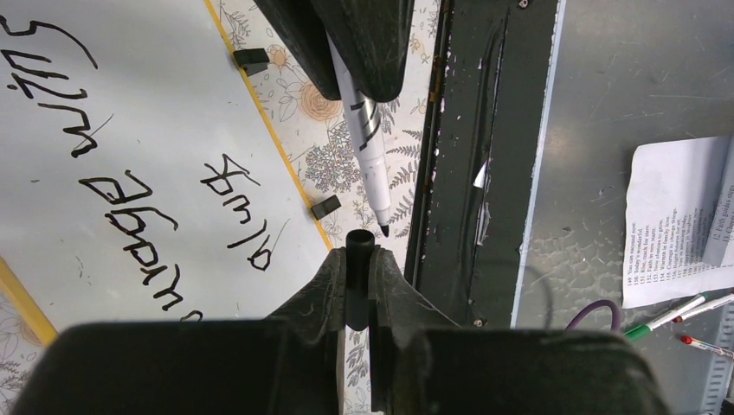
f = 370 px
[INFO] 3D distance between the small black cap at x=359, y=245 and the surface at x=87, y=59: 20.6 cm.
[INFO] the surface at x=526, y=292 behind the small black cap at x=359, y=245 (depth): 30.9 cm.
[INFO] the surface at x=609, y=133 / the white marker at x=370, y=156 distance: 44.0 cm.
